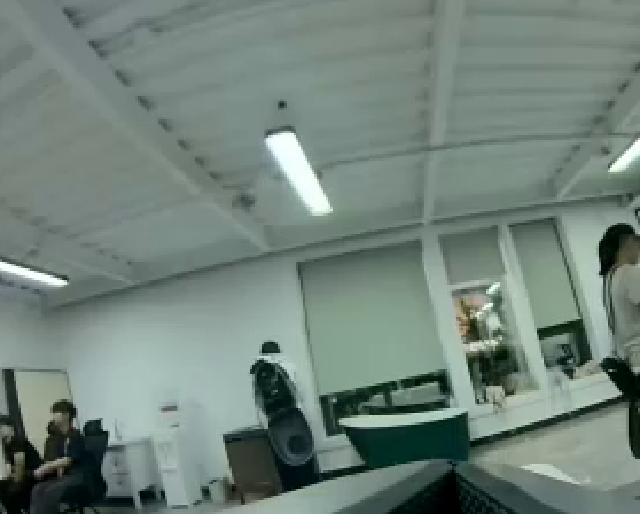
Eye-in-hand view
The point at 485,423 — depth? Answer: approximately 3.33 meters
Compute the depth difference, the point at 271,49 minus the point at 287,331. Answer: approximately -2.26 meters
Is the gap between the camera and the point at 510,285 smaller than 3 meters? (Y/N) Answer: N
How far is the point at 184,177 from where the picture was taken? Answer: approximately 2.76 meters
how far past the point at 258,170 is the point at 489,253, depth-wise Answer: approximately 0.81 meters
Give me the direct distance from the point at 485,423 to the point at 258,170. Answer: approximately 3.54 meters
